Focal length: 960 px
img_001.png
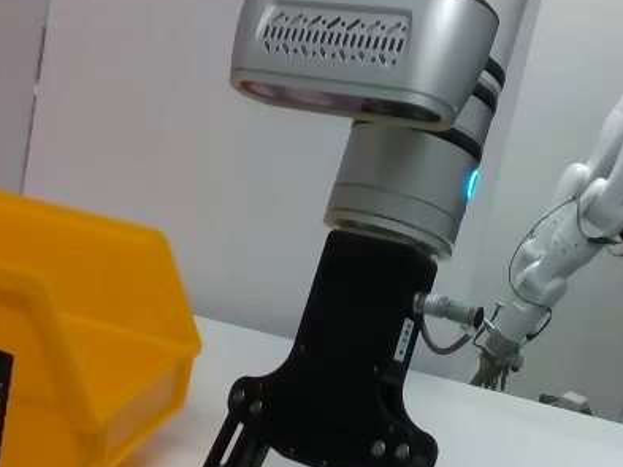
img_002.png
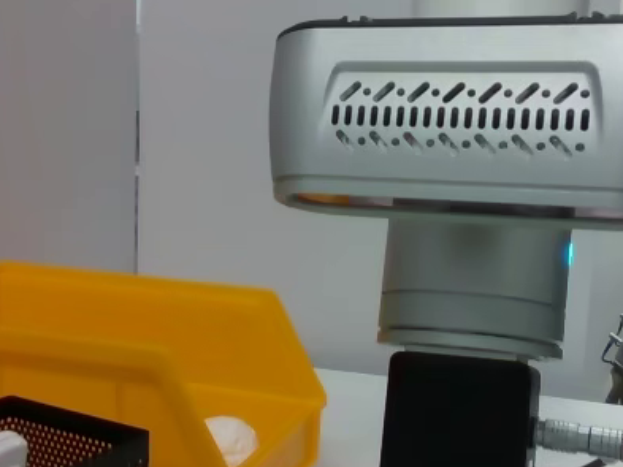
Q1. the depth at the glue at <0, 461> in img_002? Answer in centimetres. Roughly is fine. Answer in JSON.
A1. {"estimate_cm": 30}

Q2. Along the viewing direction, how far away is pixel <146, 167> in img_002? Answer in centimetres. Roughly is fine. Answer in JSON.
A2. {"estimate_cm": 88}

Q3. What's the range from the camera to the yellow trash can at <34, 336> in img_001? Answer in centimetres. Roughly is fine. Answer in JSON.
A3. {"estimate_cm": 43}

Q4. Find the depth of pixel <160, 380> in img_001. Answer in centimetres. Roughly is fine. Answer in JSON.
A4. {"estimate_cm": 51}

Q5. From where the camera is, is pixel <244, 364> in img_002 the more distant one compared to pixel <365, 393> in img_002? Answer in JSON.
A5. {"estimate": false}

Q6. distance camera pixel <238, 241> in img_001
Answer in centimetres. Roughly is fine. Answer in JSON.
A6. {"estimate_cm": 85}

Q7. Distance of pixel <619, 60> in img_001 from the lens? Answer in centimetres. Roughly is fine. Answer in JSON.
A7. {"estimate_cm": 246}

